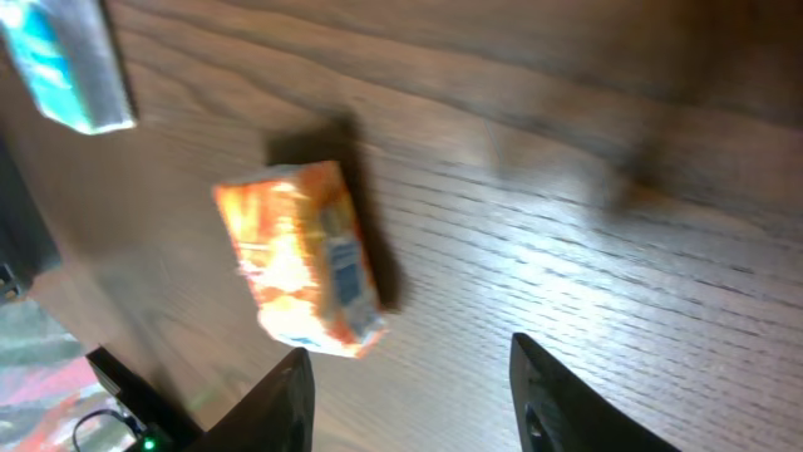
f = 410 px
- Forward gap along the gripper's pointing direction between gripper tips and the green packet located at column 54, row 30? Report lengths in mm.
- 129 mm
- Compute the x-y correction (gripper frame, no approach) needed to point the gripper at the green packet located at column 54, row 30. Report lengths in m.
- left: 0.156 m / up: 0.075 m
